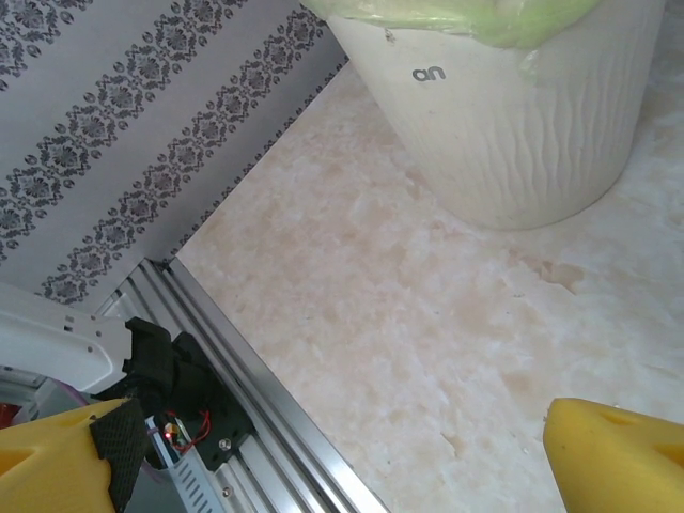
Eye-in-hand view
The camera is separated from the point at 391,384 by 43.5 centimetres.
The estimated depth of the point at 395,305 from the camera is 47.6 centimetres.
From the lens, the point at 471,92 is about 28.8 centimetres away.
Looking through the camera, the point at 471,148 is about 34.4 centimetres away.
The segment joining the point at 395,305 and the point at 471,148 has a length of 20.0 centimetres.
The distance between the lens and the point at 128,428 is 8.8 centimetres.
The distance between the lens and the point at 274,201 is 66.1 centimetres.
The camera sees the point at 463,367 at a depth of 41.0 centimetres.
